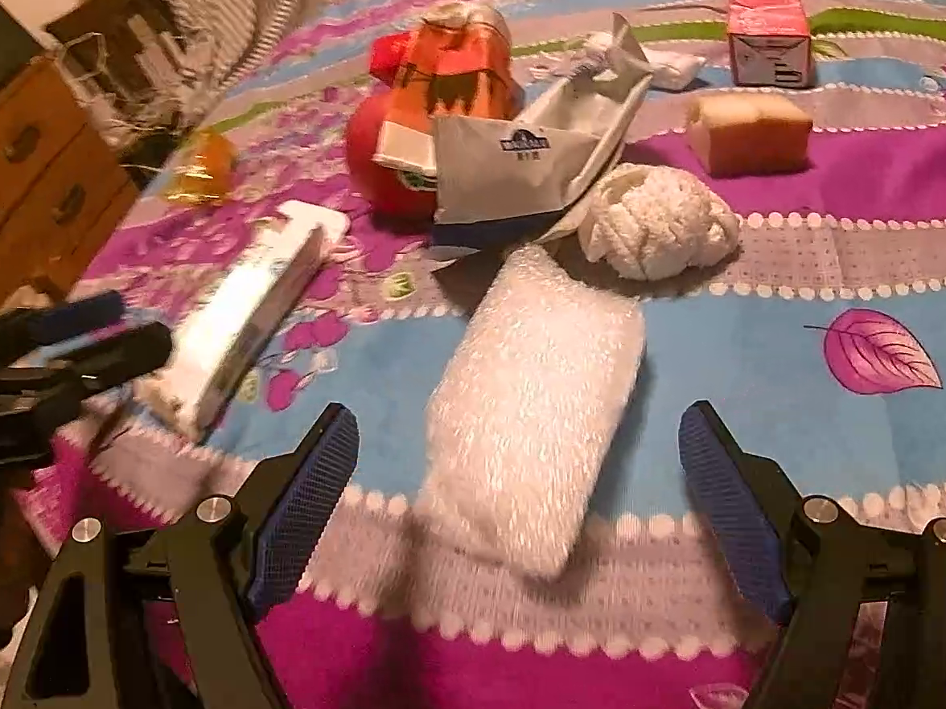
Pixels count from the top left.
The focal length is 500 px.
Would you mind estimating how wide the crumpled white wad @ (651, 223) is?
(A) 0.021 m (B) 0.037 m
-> (B)
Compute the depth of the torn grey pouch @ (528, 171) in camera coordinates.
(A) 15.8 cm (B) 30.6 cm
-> (A)
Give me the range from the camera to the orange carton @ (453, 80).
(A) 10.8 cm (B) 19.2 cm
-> (B)
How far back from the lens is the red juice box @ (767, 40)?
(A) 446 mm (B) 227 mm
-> (B)
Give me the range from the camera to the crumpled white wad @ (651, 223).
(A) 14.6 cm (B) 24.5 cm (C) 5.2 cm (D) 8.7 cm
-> (A)
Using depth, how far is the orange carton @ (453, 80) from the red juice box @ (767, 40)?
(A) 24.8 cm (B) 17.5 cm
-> (B)
